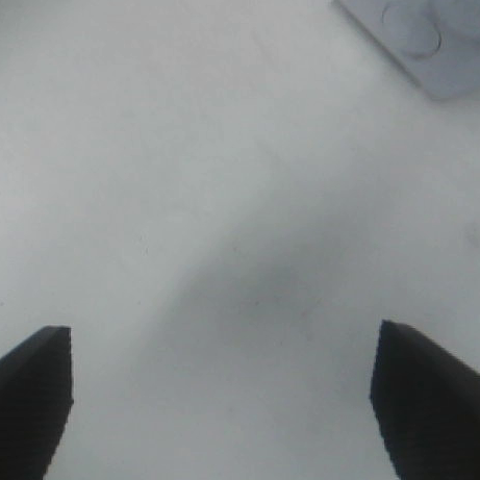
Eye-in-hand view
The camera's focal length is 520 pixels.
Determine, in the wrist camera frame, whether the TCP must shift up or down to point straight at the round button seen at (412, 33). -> up
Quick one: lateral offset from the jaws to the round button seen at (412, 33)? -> 10.1 centimetres right
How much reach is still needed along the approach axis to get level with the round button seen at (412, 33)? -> 18.4 centimetres
